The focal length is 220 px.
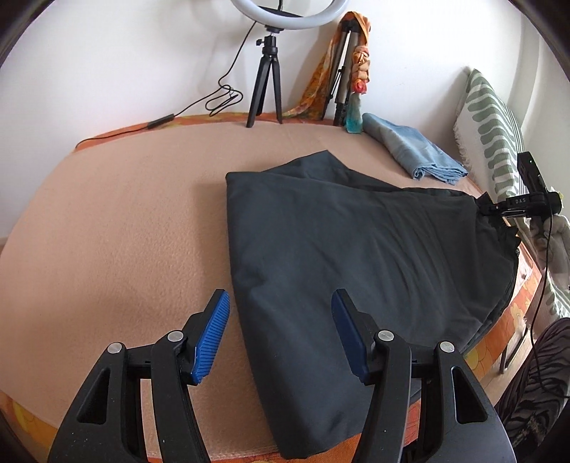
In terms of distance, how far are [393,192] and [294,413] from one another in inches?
11.26

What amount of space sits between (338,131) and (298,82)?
0.160 metres

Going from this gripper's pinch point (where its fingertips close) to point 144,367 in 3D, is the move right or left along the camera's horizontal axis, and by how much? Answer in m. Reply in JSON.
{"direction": "left", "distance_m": 0.050}

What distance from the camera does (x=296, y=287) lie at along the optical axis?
0.178 m

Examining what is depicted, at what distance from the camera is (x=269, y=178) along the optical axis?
0.248 meters

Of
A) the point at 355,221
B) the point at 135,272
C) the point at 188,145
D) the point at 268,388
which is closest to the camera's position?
the point at 268,388

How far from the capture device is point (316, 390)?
0.121 meters

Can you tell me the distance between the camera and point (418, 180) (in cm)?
37.6

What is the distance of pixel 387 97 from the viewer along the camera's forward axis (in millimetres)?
507

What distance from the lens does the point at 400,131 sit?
475 millimetres

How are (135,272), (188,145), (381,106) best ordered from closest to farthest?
(135,272), (188,145), (381,106)

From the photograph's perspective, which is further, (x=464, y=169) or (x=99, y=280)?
(x=464, y=169)

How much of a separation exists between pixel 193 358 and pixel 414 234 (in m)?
0.264

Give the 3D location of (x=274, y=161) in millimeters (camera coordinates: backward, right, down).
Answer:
(-334, -12, -119)

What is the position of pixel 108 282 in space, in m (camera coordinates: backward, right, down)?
(-0.159, -0.166, 0.044)

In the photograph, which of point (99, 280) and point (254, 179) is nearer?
point (99, 280)

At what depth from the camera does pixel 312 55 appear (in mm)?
386

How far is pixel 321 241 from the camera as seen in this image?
21.4cm

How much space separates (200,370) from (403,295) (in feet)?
0.610

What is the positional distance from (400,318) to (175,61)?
58.0 cm

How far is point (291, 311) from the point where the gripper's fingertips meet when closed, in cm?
3.9

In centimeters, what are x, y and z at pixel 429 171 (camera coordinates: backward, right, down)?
(-37.7, 31.2, -13.7)

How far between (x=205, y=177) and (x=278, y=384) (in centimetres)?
26.1

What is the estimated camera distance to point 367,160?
38.4cm

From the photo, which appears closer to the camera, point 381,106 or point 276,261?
point 276,261

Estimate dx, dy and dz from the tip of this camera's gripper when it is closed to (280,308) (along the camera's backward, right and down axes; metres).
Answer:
(-0.031, -0.001, 0.020)

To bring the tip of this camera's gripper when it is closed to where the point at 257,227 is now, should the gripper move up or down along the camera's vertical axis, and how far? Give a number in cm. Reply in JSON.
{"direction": "up", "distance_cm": 4.3}
